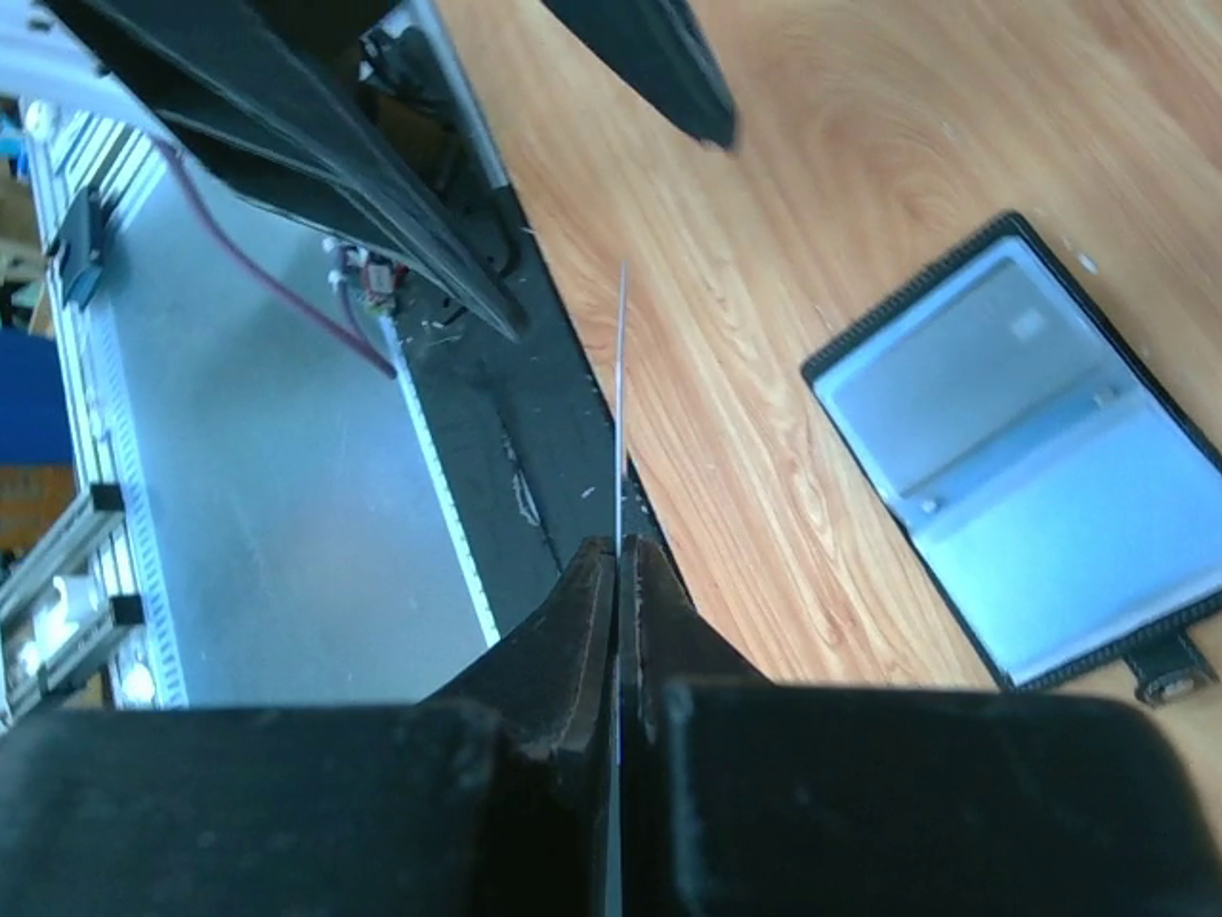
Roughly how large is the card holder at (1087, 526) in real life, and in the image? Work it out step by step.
Actual size: about 17.4 cm
Opposite edges: (886, 300), (1206, 685)
Size in the image = sqrt((1206 - 886)^2 + (685 - 300)^2) = 501 px
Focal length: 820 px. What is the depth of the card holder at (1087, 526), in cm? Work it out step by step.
Distance from the camera = focal length * actual size / size in the image = 820 * 17.4 / 501 = 28.5 cm
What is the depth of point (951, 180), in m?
0.33
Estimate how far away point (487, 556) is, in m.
0.46
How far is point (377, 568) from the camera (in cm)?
52.6
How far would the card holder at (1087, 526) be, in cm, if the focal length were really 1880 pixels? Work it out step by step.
Distance from the camera = focal length * actual size / size in the image = 1880 * 17.4 / 501 = 65.3 cm
